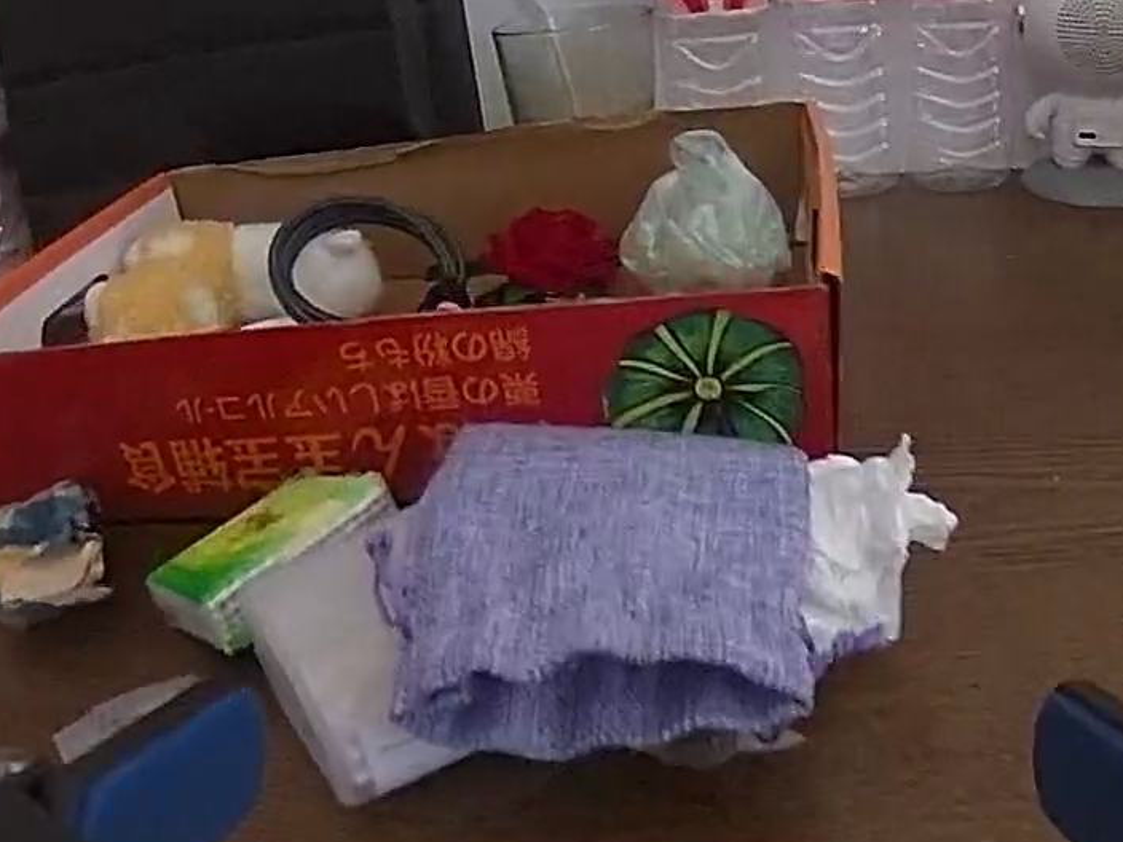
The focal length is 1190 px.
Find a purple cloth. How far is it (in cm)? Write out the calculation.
Location: (602, 581)
Endpoints: (381, 604), (805, 572)
Size in the image = √((805 - 381)² + (604 - 572)²) = 425 px
True size ≈ 9.3 cm
Depth = focal length × true size / size in the image = 1190 × 9.3 / 425 = 26.0 cm
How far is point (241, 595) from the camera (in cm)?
28.1
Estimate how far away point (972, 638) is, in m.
0.292
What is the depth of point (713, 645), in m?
0.222
